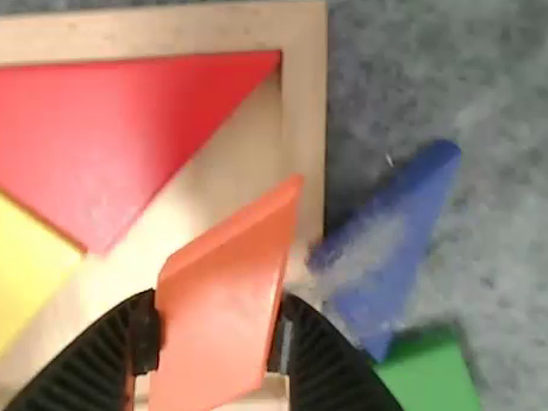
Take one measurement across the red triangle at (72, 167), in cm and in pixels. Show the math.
Actual size ~ 4.7 cm
Endpoints: (66, 64), (77, 243)
Apparent size = sqrt((77 - 66)**2 + (243 - 64)**2) = 179 px
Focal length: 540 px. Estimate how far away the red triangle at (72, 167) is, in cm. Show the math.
Distance = focal length * actual size / apparent size = 540 * 4.7 / 179 = 14.2 cm
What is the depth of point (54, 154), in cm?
13.5
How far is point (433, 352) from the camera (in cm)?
16.4
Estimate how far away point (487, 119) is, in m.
0.14
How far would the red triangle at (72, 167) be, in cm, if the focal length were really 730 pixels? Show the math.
Distance = focal length * actual size / apparent size = 730 * 4.7 / 179 = 19.2 cm
